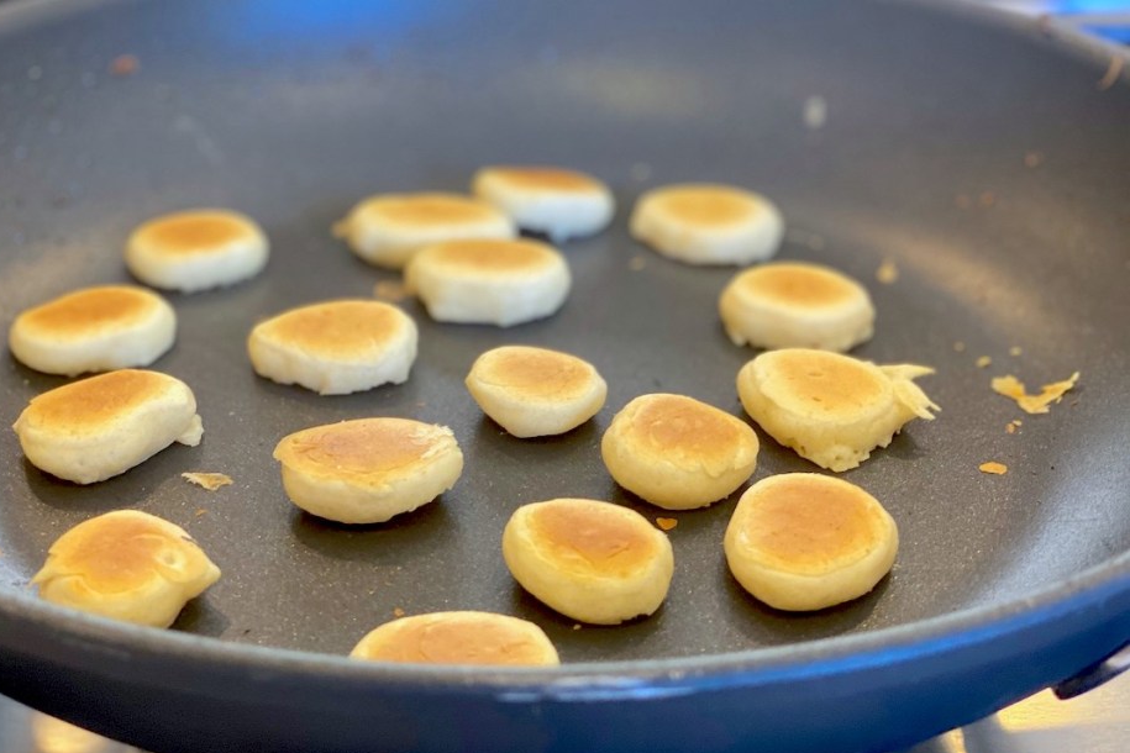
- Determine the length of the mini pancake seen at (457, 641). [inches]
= 1.5
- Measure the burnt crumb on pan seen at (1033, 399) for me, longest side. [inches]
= 0.8
